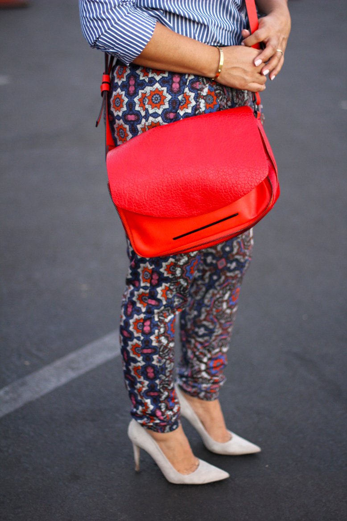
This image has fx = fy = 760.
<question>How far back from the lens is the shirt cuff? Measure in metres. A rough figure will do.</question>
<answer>1.4 m</answer>
